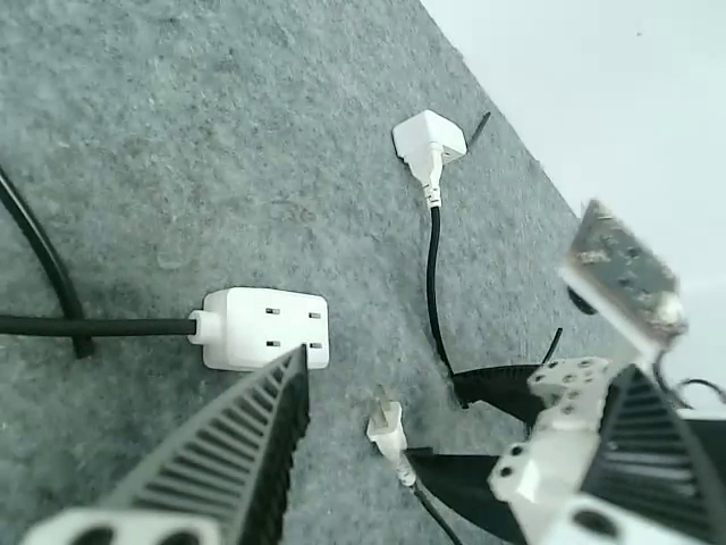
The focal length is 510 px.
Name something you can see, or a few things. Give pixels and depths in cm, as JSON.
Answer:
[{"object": "white block socket", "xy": [267, 329], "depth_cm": 18.5}]

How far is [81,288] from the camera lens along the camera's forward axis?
6.22 inches

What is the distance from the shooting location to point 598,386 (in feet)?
0.651

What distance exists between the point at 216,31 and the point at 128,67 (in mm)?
56

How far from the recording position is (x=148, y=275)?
0.175 m

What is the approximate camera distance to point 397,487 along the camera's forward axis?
9.69 inches

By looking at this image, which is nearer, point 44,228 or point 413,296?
point 44,228

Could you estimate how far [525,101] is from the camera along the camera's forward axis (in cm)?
48.4

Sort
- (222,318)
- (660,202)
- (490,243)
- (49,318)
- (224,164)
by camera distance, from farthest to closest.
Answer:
(660,202), (490,243), (224,164), (222,318), (49,318)

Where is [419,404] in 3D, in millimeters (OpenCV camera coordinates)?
(32, 71, 276)

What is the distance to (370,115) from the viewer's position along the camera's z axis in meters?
0.314

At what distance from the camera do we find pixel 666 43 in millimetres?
414

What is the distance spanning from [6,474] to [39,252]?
0.061 metres

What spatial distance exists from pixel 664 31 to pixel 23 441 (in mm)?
488

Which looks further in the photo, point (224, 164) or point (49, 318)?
point (224, 164)

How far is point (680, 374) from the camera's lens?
666 mm

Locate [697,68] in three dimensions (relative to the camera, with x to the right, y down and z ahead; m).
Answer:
(0.281, -0.171, 0.427)

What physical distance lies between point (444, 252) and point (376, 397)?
13.0cm
